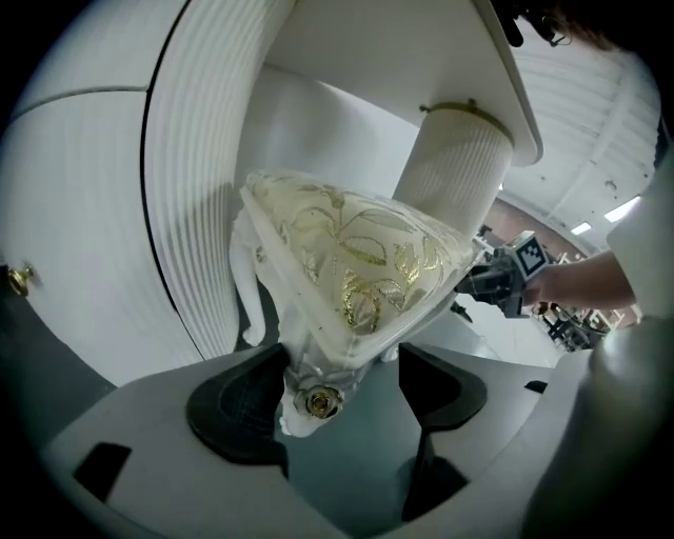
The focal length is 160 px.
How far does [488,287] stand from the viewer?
0.239 m

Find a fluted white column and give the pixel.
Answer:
(459,159)

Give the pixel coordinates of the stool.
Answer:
(358,273)

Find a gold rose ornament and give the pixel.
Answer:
(319,402)
